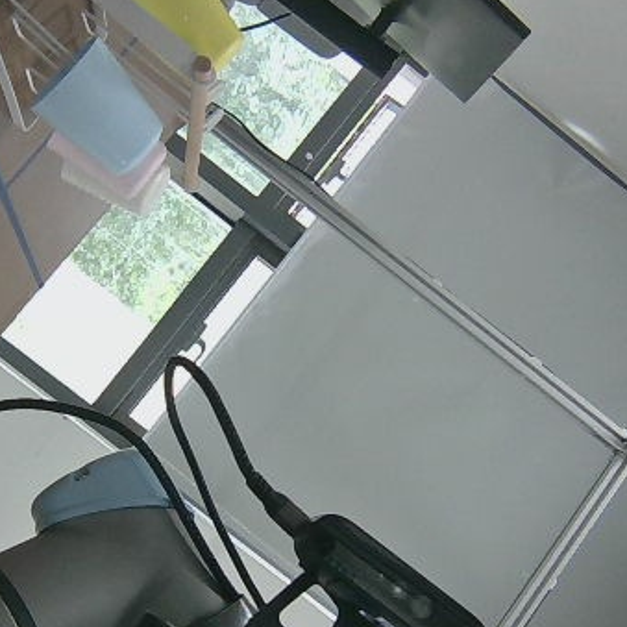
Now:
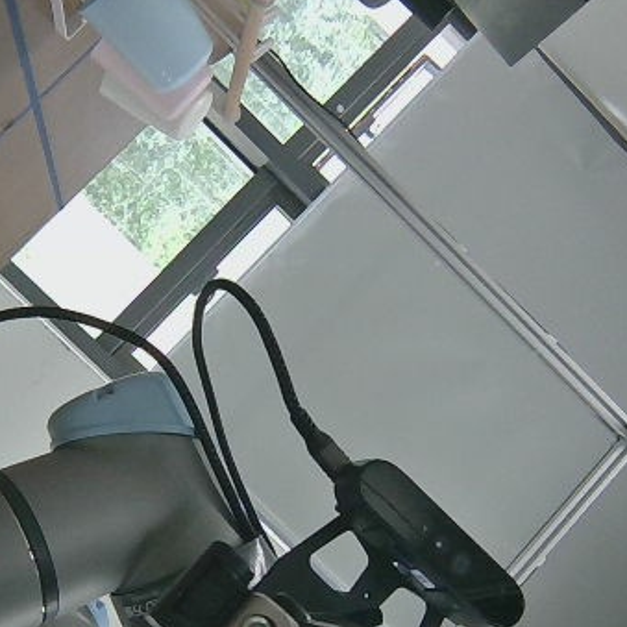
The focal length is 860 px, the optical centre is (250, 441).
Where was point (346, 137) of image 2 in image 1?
[313, 188]
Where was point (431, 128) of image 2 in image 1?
[400, 165]
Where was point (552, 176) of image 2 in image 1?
[524, 198]
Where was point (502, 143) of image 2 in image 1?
[471, 171]
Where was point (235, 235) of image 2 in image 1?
[222, 286]
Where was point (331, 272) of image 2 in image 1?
[318, 315]
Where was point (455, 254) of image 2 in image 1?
[432, 289]
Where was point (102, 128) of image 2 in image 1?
[72, 206]
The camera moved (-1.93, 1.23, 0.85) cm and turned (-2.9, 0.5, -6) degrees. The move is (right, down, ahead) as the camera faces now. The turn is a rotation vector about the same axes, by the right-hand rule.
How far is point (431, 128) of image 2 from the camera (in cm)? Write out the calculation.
In image 1: (400, 165)
Lens distortion: small
With the camera's turn undone = (400, 165) rotated by (2.9, -0.5, 6) degrees = (426, 134)
Disparity in y = 134 - 128 = 6 px, too small to triangulate
Depth by eye ~ 280.1 cm
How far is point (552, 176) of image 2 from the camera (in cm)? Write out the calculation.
In image 1: (524, 198)
Lens distortion: small
With the camera's turn undone = (524, 198) rotated by (2.9, -0.5, 6) degrees = (546, 181)
Disparity in x = 546 - 552 = -6 px, too small to triangulate
Depth by eye ~ 284.2 cm
